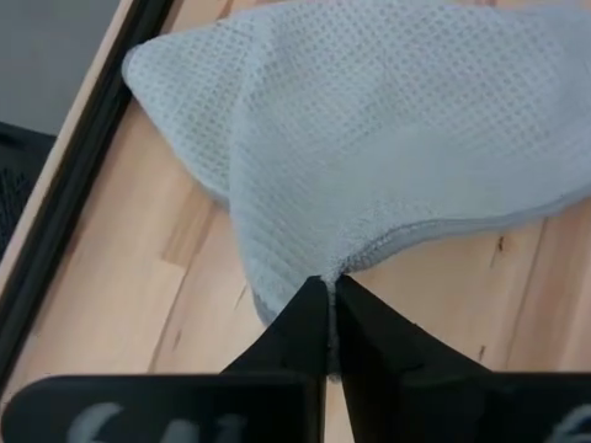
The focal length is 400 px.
Using depth, how far is the surface at (480, 28) from the surface at (53, 368)? Tell me briefly.
Somewhere around 14.9 inches.

Based on this photo, what's the distance between the surface at (207, 261) and the surface at (554, 22)? Answer in a sentence.
I get 11.2 inches.

Of the surface at (21, 92) and the surface at (207, 261), which lies nearer to the camera? Answer in a sentence.
It looks like the surface at (207, 261) is nearer.

Estimate how far from the lens the surface at (554, 22) is. Tell me briefly.
Approximately 10.3 inches.

